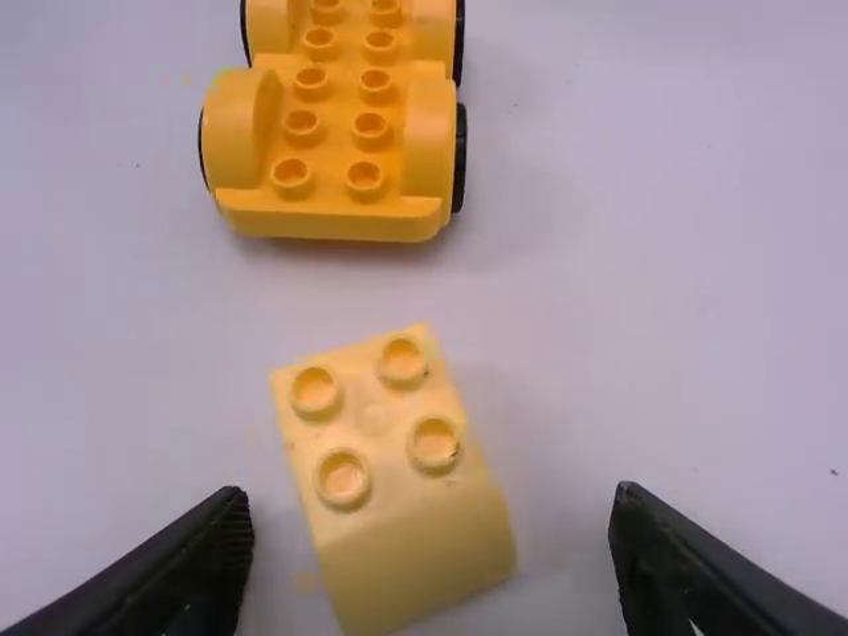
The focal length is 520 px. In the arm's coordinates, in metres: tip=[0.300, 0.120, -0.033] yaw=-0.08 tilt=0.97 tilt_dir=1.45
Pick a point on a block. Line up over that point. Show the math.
Block: at (374, 422)
Spot straight below the gripper: (429, 514)
Error right in the image ≈ -0.010 m
Error up in the image ≈ 0.013 m
Image right, in the arm's axes = (cos(yaw), sin(yaw)) = (cos(-0.08), sin(-0.08)) = (0.997, -0.080)
Image up, in the arm's axes = (-sin(yaw), cos(yaw)) = (0.080, 0.997)
Move = error right · image right + error up · image up = -0.010 · (0.997, -0.080) + 0.013 · (0.080, 0.997) = (-0.009, 0.014) m
New position = tip + move = (0.300, 0.120) + (-0.009, 0.014) = (0.291, 0.134) m
Distance to move = √((-0.009)² + 0.014²) = 0.017 m
Lined up before moving (within 0.02 m)? 0.017 < 0.02, so yes
